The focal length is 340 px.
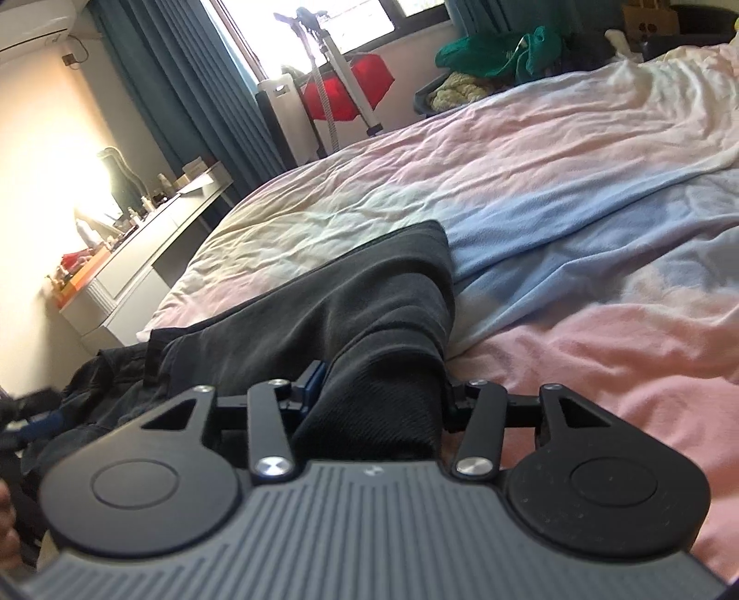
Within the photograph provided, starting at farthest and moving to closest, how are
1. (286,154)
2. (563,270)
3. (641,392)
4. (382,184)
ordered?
(286,154) → (382,184) → (563,270) → (641,392)

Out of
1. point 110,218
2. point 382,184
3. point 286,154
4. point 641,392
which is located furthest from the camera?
point 110,218

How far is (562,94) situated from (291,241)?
1.666 ft

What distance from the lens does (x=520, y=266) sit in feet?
0.817

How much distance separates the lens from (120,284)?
44.57 inches

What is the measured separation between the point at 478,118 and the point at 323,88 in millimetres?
847

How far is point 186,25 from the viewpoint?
52.95 inches

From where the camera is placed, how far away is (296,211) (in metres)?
0.615

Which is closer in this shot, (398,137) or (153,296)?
(398,137)

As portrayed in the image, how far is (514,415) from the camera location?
0.086m

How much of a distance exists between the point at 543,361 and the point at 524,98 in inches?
19.85

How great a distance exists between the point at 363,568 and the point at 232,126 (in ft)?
7.024

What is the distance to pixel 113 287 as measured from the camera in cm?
109.5

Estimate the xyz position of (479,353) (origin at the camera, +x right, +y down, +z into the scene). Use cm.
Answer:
(6.5, 4.0, 21.0)

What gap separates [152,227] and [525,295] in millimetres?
1616

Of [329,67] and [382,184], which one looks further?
[329,67]

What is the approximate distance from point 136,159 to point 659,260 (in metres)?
2.469

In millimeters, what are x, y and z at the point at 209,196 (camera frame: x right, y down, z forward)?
(-918, -511, 1698)

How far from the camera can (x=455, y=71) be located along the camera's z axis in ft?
4.133

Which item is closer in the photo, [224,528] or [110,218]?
[224,528]

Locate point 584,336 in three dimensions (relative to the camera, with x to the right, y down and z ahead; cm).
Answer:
(12.3, 2.8, 17.8)

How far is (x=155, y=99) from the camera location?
1.652m

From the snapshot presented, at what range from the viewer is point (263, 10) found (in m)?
1.438
